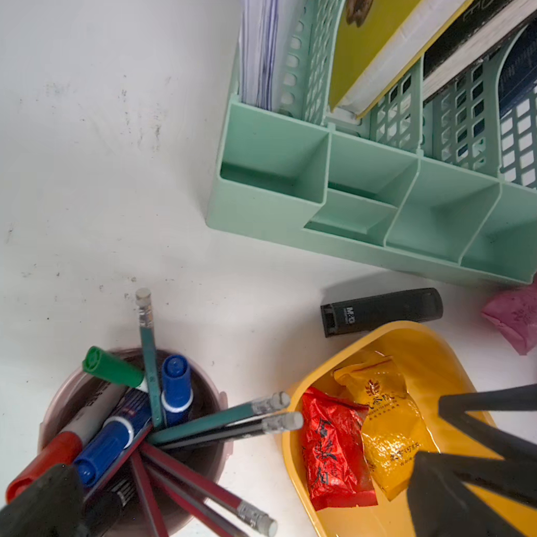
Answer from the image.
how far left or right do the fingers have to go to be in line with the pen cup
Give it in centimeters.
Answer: Seen from the wrist camera, the pen cup is offset from the fingertips by 6.0 centimetres left.
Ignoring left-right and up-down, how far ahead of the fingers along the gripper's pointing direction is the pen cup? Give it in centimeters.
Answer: The gripper's remaining advance to be level with the pen cup is 4.1 centimetres.
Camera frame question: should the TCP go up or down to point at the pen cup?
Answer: Aiming the end effector at the pen cup requires, in the camera image, a move down.
